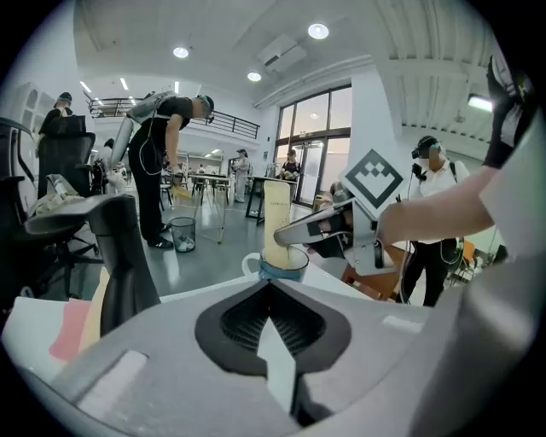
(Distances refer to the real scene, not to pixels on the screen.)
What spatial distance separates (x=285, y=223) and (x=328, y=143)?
15.476 feet

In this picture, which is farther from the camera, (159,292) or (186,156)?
(186,156)

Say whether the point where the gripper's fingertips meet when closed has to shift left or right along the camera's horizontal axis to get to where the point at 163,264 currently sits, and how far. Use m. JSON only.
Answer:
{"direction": "left", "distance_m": 0.841}

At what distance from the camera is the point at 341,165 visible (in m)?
3.514

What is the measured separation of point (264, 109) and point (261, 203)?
6.232 metres

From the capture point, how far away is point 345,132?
124.22 inches

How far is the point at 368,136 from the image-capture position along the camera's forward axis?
244.7 centimetres

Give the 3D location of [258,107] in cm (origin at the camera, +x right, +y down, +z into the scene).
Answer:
(-56.5, -558.1, 543.9)

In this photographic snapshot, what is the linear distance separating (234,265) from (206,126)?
5.781 meters

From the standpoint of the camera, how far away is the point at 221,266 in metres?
0.960

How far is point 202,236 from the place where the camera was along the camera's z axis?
136.3 cm

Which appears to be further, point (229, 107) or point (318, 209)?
point (229, 107)

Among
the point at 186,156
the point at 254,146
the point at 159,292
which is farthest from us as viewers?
the point at 254,146

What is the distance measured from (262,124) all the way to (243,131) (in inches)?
40.67

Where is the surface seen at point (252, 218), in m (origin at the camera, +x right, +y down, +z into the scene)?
(-0.325, 0.019, 2.320)

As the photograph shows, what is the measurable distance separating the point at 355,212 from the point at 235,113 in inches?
276.56

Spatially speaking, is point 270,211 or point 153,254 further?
point 153,254

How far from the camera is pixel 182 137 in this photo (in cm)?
411.0

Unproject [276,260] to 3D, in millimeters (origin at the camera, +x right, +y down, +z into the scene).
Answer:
(11, 72, 206)

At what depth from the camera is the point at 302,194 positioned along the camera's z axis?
473.9cm

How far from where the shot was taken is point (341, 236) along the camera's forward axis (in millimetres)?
185

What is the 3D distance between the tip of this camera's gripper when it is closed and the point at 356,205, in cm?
11.5

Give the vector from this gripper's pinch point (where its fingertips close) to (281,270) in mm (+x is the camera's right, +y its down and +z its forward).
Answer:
(7, 18, 56)

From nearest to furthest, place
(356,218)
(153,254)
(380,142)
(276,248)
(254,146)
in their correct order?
1. (356,218)
2. (276,248)
3. (153,254)
4. (380,142)
5. (254,146)

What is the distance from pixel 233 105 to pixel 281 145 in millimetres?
3015

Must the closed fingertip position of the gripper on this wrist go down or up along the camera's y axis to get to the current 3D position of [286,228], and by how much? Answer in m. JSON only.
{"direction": "up", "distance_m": 0.036}

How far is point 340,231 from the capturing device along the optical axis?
15.7 cm
